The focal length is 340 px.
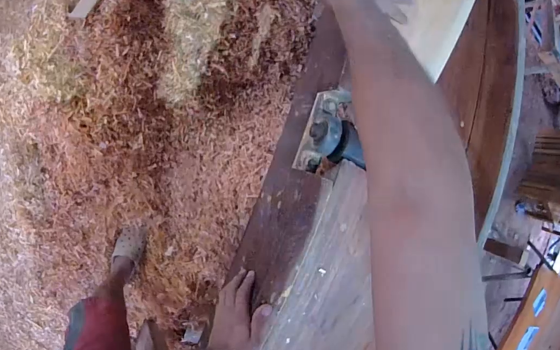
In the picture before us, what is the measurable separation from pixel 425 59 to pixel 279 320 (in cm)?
49.1

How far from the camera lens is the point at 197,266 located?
1023 mm

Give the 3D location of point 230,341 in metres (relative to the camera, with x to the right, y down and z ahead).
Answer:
(-0.070, 0.271, 0.492)

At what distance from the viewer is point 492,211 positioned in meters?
0.536

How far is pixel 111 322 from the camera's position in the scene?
2.208 ft

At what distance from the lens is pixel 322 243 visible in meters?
0.539

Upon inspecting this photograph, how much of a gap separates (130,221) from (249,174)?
1.563 ft

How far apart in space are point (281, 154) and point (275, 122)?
307mm

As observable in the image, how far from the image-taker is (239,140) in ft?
2.958

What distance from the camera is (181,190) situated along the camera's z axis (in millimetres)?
1018

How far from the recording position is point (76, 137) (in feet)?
2.621

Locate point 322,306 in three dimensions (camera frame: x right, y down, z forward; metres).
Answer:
(0.082, 0.228, 0.556)

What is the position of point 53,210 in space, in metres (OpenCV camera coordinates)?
(-0.761, 0.128, 0.942)

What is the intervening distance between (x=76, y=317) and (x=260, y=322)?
495 millimetres

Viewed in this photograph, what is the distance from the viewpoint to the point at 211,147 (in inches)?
36.78

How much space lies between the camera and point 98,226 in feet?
3.418

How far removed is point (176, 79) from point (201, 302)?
692 millimetres
